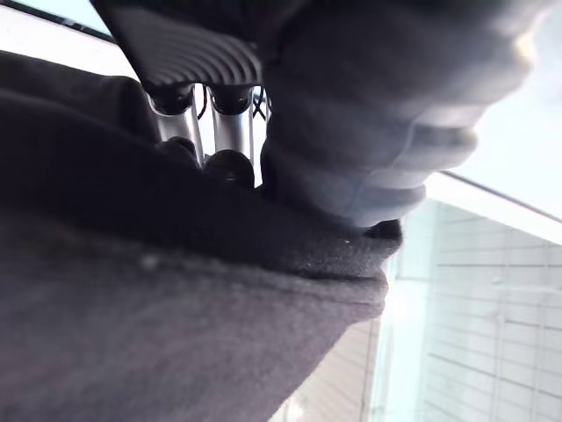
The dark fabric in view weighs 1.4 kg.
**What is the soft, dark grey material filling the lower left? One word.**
Fabric

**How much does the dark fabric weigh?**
1.4 kg

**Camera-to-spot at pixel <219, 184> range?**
56 millimeters

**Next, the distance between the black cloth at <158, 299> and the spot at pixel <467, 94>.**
71 millimeters

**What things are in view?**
Dark fabric, gripper parts, pale lined surface

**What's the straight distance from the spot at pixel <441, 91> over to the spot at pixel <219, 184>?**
45 millimeters

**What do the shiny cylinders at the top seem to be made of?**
Silvery metal

